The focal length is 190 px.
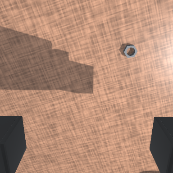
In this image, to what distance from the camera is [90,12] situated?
0.148 metres

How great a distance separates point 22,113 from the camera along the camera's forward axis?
18.2cm

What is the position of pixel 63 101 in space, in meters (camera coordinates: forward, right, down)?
(0.176, -0.022, 0.014)

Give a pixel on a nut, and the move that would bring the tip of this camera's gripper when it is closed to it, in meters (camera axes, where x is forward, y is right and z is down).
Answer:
(134, 53), offset (0.044, 0.039, -0.055)

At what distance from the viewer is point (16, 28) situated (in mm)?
154

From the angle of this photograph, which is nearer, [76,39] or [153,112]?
[76,39]

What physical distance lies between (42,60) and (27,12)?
4.0cm

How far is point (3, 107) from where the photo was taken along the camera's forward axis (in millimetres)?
181

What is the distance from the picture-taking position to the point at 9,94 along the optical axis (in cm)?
17.6

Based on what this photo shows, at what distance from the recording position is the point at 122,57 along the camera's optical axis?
0.160 m

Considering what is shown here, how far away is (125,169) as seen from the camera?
0.665 ft

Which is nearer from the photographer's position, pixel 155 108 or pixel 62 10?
pixel 62 10

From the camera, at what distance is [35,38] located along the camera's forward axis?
15.6 centimetres

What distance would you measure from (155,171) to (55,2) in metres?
0.195

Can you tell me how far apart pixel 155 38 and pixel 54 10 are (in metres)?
0.085

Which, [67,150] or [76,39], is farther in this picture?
[67,150]

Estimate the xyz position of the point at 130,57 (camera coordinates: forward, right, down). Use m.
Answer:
(0.154, 0.036, -0.024)

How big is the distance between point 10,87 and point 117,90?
99 millimetres
